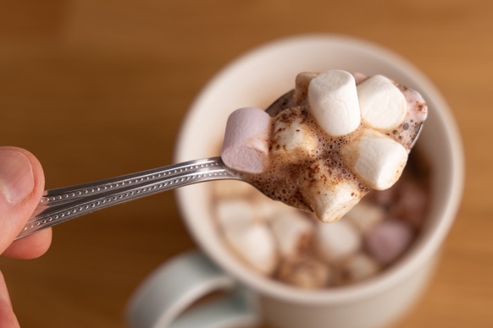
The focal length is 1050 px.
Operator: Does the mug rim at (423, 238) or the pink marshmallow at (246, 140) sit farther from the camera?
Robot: The mug rim lies farther out.
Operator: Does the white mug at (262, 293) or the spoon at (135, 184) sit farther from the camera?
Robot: The white mug lies farther out.
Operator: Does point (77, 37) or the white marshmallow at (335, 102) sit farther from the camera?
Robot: Point (77, 37) lies farther out.
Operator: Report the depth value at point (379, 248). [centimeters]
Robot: Maybe 33.2 centimeters.
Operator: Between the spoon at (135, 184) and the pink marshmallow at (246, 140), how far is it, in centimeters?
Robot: 2.8 centimeters
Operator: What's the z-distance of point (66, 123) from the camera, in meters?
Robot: It's roughly 0.399 meters from the lens.
